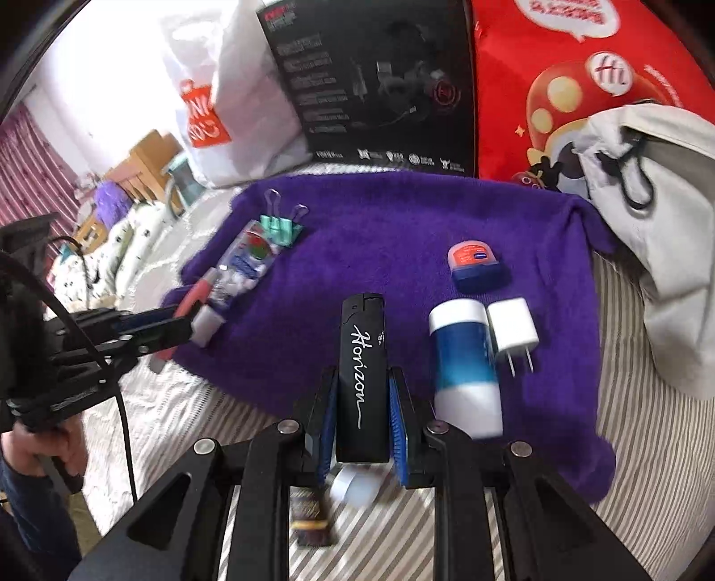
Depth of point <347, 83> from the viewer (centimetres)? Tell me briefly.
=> Measured from the camera, point <347, 83> is 21 centimetres away.
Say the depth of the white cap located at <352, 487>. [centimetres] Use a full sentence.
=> In camera coordinates, the white cap located at <352, 487> has a depth of 12 centimetres.
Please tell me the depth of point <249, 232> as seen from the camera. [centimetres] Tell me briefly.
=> The camera is separated from point <249, 232> by 22 centimetres.
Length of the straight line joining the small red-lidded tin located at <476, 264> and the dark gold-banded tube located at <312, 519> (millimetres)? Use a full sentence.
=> Taking depth into account, the small red-lidded tin located at <476, 264> and the dark gold-banded tube located at <312, 519> are 196 millimetres apart.
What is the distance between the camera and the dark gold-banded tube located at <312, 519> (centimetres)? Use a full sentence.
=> The dark gold-banded tube located at <312, 519> has a depth from the camera of 13 centimetres.
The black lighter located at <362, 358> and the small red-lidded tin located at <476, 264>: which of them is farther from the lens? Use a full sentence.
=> Between the black lighter located at <362, 358> and the small red-lidded tin located at <476, 264>, the more distant from the lens is the small red-lidded tin.
